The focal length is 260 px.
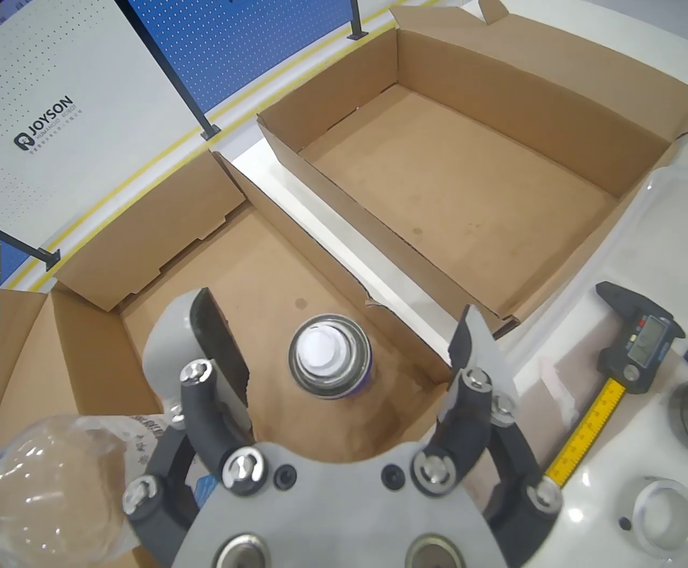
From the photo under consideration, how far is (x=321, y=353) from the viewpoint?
0.372ft

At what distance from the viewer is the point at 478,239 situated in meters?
0.239

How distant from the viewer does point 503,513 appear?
0.202ft

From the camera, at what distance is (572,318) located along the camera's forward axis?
0.648ft

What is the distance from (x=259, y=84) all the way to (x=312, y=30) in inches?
22.78

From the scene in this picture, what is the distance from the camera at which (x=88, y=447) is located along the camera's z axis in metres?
0.097

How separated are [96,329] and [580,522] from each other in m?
0.432

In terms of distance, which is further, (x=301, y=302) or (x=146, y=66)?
(x=146, y=66)

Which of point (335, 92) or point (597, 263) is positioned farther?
point (335, 92)

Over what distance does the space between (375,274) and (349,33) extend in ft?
9.235

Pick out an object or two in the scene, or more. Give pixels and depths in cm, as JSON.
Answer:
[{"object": "silver-topped spray can", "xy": [330, 356], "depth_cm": 11.5}]

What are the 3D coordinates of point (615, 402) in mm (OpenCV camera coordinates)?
(193, 75, 163)

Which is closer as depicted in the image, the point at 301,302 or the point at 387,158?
the point at 301,302

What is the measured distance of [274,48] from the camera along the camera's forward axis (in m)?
1.809

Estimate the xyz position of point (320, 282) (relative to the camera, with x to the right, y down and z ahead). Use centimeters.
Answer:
(-1.8, -1.2, 25.2)

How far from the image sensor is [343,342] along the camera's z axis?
12.4 cm

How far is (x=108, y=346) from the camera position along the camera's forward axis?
0.243 meters

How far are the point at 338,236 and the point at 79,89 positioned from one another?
7.021 feet
